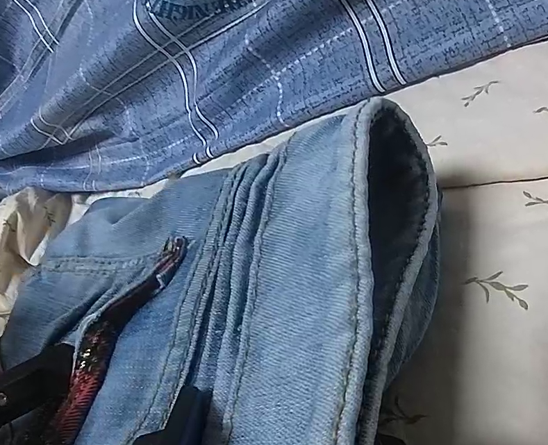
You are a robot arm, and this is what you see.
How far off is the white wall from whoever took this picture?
The camera can't see the white wall from here.

Give the depth of the red plaid strip relative to the camera.
Close to 5.6 inches.

What's the distance from my viewpoint to the spot at pixel (x=451, y=233)?
Approximately 6.4 inches.

Estimate the distance between the camera and the spot at pixel (x=543, y=195).
The depth is 5.7 inches.

jeans visible?
Yes

